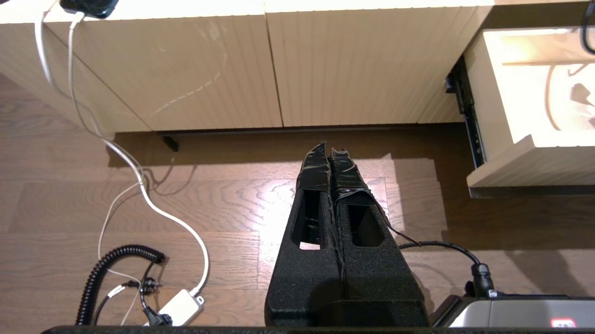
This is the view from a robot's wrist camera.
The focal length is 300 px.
<question>How much further from the lens than the spot at (254,28) is the spot at (457,128)?
A) 16 in
B) 6 in
C) 11 in
D) 8 in</question>
<answer>A) 16 in</answer>
<question>I need the actual distance from the wooden floor @ (232,209) to the spot at (412,106), not the on-screen one.
A) 11 in
B) 20 in</question>
<answer>B) 20 in</answer>
<question>Camera distance of the wooden floor @ (232,209)?
A) 85 in
B) 141 in
C) 52 in
D) 31 in</question>
<answer>D) 31 in</answer>
<question>Which is closest to the camera between the spot at (412,106) and the spot at (271,201)?
A) the spot at (412,106)
B) the spot at (271,201)</question>
<answer>A) the spot at (412,106)</answer>
